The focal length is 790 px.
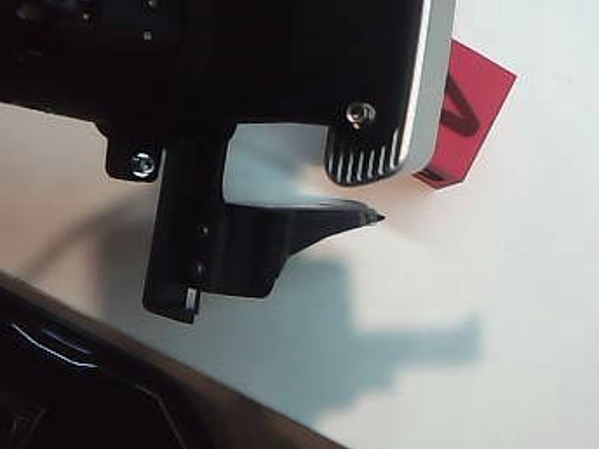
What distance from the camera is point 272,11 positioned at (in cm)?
21.2

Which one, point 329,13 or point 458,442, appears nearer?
point 329,13

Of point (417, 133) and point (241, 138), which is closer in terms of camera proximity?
point (417, 133)

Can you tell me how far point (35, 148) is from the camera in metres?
0.35

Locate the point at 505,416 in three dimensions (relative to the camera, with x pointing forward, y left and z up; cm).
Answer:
(36.2, -9.6, -9.0)

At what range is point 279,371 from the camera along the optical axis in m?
0.36

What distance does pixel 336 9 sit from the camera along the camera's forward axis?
0.654ft

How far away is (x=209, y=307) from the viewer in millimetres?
356

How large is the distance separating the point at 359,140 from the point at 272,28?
0.136 ft

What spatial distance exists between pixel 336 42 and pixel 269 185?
0.536ft

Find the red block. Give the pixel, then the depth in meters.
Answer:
[476, 113], 0.315 meters

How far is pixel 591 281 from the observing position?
0.36 meters

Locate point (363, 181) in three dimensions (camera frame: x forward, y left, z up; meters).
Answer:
(0.197, -0.016, 0.011)

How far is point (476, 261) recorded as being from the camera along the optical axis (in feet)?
1.19

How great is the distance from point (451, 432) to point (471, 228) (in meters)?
0.09

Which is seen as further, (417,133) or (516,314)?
(516,314)

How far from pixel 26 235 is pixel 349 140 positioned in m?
0.20

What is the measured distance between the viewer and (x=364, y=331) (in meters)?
0.36
